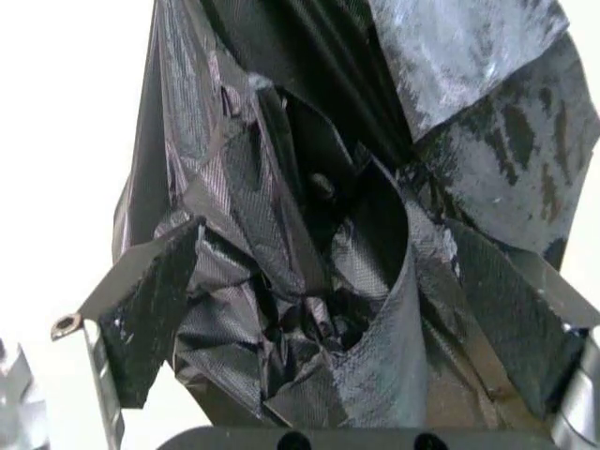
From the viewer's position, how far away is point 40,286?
218mm

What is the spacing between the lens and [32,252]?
0.686ft

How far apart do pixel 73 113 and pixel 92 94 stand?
0.051 ft

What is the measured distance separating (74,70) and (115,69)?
2.3cm

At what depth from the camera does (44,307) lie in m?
0.222

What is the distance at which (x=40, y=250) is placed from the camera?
0.690 ft

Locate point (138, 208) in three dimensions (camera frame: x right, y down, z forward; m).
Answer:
(-0.100, -0.009, 0.188)

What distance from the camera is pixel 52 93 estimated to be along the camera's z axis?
18.6cm

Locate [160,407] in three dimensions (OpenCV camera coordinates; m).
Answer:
(-0.128, 0.124, 0.277)

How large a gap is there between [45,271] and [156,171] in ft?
0.370

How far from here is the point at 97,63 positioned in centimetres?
18.7

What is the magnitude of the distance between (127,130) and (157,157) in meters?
0.042

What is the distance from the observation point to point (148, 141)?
179mm

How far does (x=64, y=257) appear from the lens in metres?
0.216

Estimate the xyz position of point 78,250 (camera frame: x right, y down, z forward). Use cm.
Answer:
(-16.0, 1.2, 21.7)

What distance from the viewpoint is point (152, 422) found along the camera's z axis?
0.280 metres
